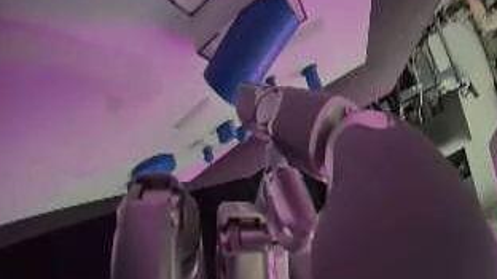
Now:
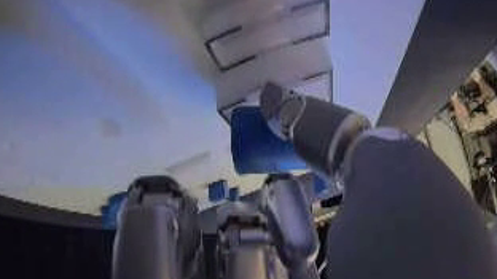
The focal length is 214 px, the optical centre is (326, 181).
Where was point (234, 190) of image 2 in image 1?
[241, 129]
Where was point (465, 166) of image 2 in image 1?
[487, 69]
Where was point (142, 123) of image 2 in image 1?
[139, 92]
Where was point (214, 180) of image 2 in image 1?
[220, 124]
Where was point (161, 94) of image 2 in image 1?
[147, 59]
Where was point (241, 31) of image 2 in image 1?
out of view
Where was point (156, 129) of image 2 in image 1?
[153, 92]
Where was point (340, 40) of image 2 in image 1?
out of view
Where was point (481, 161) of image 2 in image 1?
out of view
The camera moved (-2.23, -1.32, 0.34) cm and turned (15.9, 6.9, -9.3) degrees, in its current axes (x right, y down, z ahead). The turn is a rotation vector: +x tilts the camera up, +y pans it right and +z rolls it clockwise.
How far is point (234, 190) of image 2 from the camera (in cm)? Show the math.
Match in image 1: (241, 129)
Lens distortion: too large to triangulate
Estimated depth: about 28.6 cm
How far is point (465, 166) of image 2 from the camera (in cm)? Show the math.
Match in image 1: (487, 69)
Lens distortion: too large to triangulate
Estimated depth: about 239.2 cm
